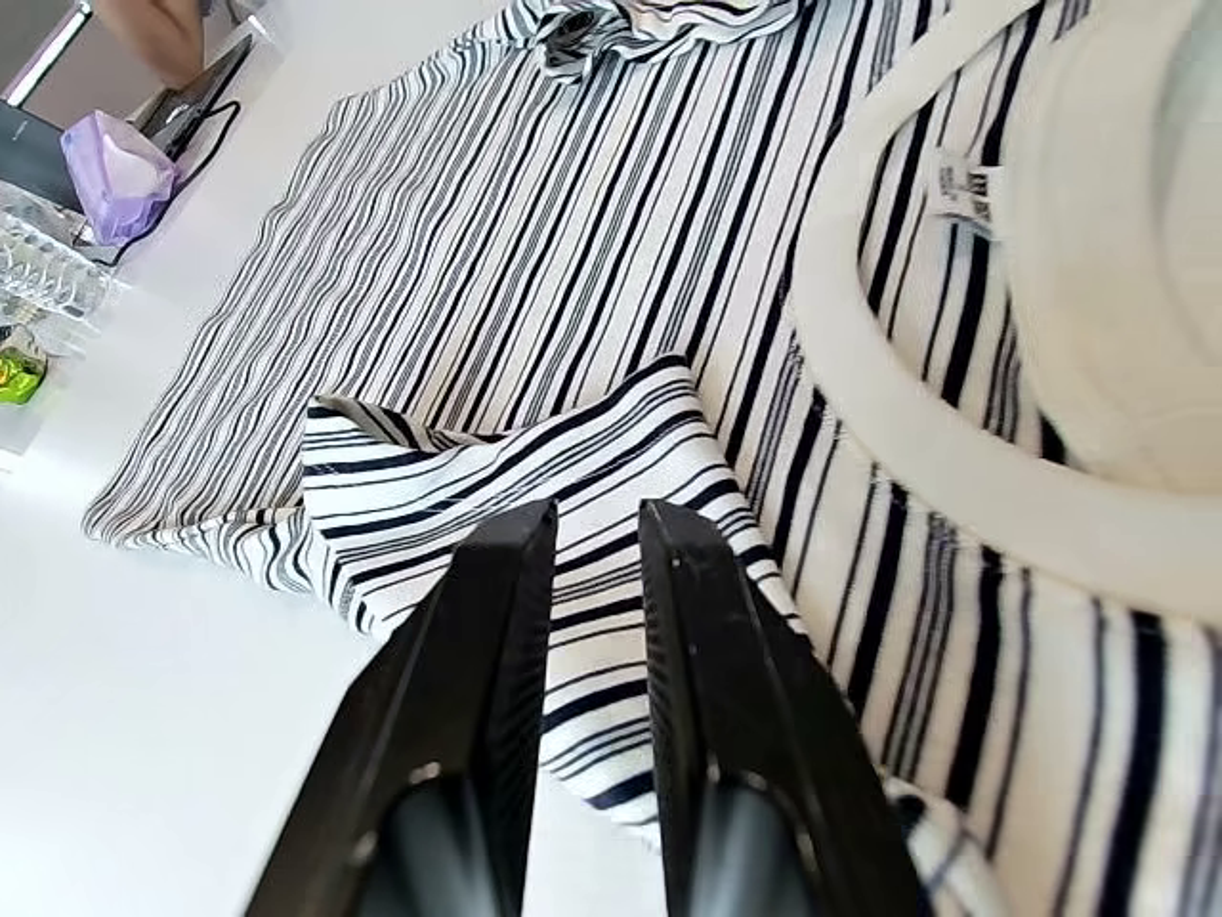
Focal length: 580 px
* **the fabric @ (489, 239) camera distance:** 25.9 centimeters.
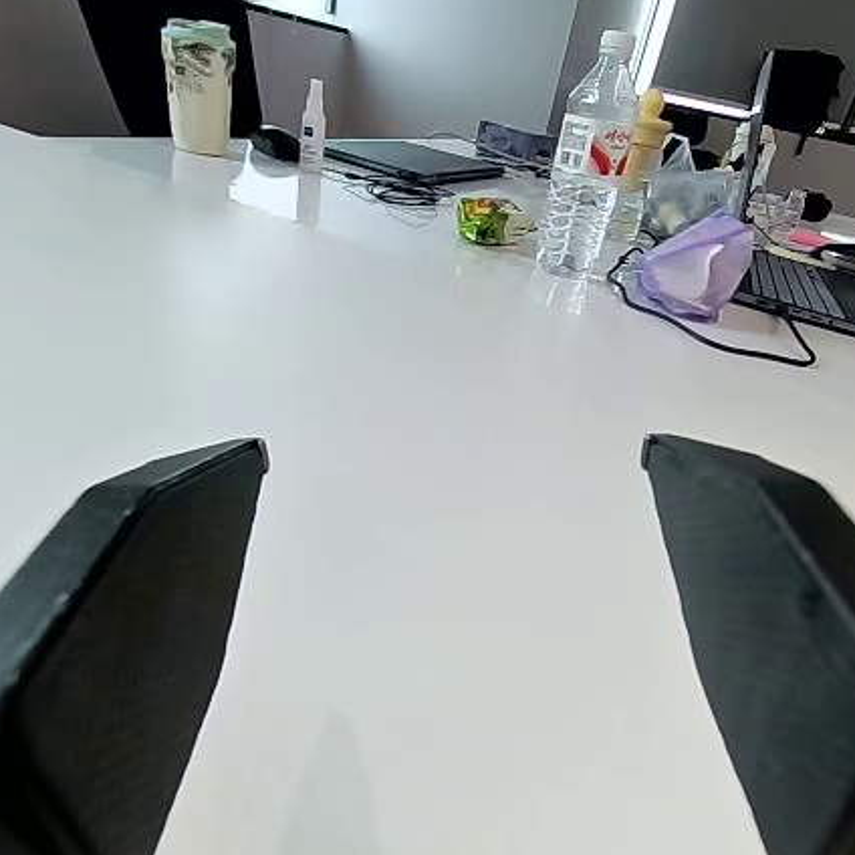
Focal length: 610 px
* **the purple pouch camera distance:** 57.8 centimeters.
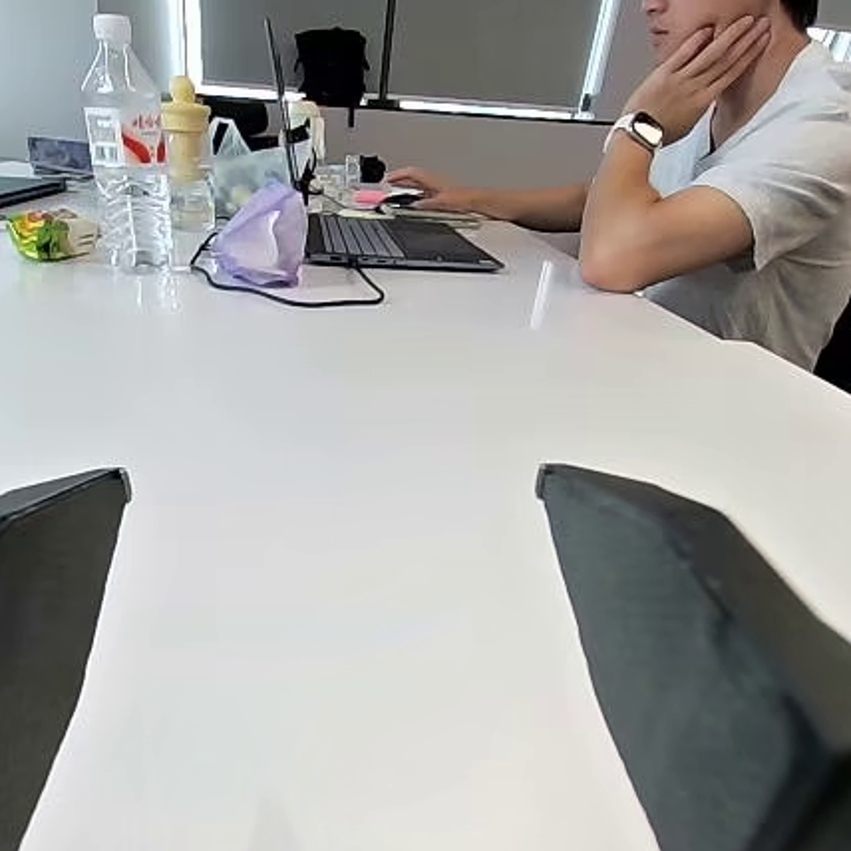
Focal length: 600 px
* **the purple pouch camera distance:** 59.2 centimeters.
